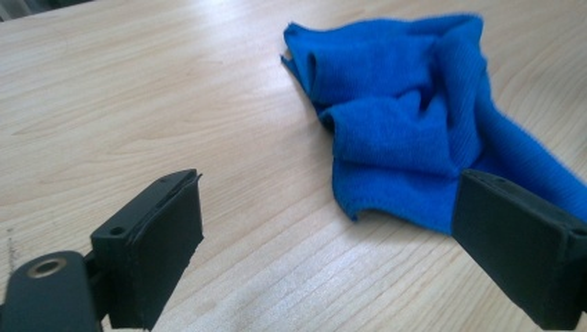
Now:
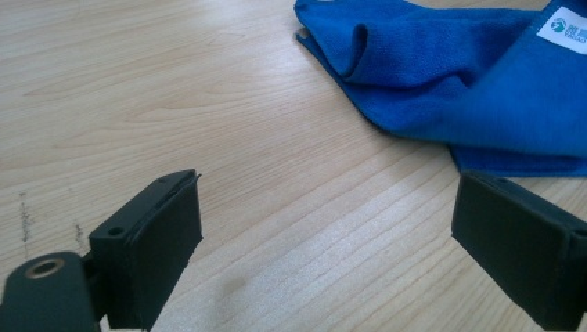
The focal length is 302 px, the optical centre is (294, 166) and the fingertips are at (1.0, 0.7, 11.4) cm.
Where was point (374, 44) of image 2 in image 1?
[325, 70]
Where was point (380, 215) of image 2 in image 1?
[346, 232]
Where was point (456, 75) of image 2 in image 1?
[417, 90]
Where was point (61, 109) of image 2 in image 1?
[48, 146]
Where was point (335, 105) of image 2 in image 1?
[306, 127]
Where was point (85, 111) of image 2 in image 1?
[70, 146]
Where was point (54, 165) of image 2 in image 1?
[40, 200]
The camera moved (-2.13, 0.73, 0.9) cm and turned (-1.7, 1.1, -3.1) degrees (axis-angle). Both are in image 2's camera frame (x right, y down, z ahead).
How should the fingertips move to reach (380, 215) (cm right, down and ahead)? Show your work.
Same point in image 1: (346, 232)
Lens distortion: small
Corrected for the turn = (346, 232) rotated by (1.7, -1.1, 3.1) degrees = (336, 225)
Shift in x = 336 - 380 = -44 px
Pixels from centre = 336 - 294 = 42 px
Depth = (focal length * move right - pixels from centre * move ahead) / shift = (302 * (-2.13) - 42 * 0.9) / (-44) = (-643.26 - 37.8) / (-44) = -681.06 / (-44) = 15.5 cm
Right of the camera = (x - centre x) * depth / focal length = (380 - 294) * 15.5 / 302 = 4.4 cm
Down from the camera = (y - centre y) * depth / focal length = (215 - 166) * 15.5 / 302 = 2.5 cm
From the fingertips = (right, down, depth) - fingertips = (4.4, 2.5, 15.5) - (1.0, 0.7, 11.4) = (3.4, 1.8, 4.1) cm
Would the fingertips close on that exact spot? no
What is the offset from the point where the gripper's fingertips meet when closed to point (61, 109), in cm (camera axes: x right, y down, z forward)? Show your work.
Same point in image 1: (48, 146)
Lens distortion: small
Corrected for the turn = (48, 146) rotated by (1.7, -1.1, 3.1) degrees = (39, 123)
Shift in x = 39 - 61 = -22 px
Pixels from centre = 39 - 294 = -255 px
Depth = (focal length * move right - pixels from centre * move ahead) / shift = (302 * (-2.13) - (-255) * 0.9) / (-22) = (-643.26 - (-229.5)) / (-22) = -413.76 / (-22) = 18.8 cm
Right of the camera: about -14.7 cm
Down from the camera: about -3.5 cm
From the fingertips = (right, down, depth) - fingertips = (-14.7, -3.5, 18.8) - (1.0, 0.7, 11.4) = (-15.7, -4.2, 7.4) cm
Would the fingertips close on that exact spot? no
